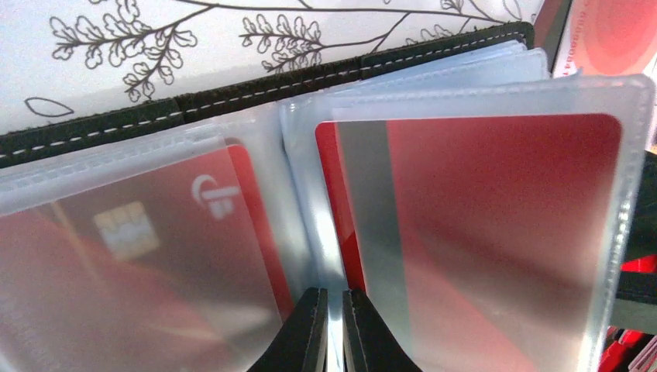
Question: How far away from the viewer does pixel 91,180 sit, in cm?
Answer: ~6.5 cm

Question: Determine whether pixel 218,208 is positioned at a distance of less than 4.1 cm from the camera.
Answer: nope

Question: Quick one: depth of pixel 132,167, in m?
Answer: ~0.067 m

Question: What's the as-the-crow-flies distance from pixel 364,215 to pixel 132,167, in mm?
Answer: ~52 mm

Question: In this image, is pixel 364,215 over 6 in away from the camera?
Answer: nope

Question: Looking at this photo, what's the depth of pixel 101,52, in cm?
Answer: ~6.4 cm

